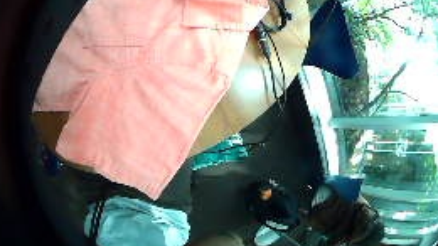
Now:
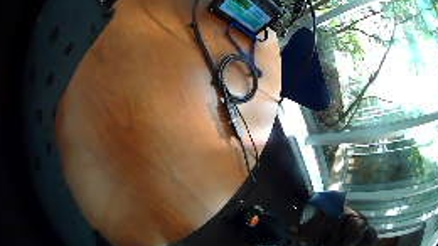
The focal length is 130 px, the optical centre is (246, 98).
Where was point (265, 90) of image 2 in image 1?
[293, 30]
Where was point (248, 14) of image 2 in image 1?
out of view
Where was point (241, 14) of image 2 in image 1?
out of view
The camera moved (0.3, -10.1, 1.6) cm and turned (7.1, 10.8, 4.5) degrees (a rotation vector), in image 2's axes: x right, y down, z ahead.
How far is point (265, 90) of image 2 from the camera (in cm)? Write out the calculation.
In image 1: (293, 30)
Lens distortion: too large to triangulate
Estimated depth ≈ 28.1 cm
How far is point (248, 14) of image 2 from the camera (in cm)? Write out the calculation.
In image 1: out of view, so can't triangulate
Estimated depth ≈ 22.7 cm
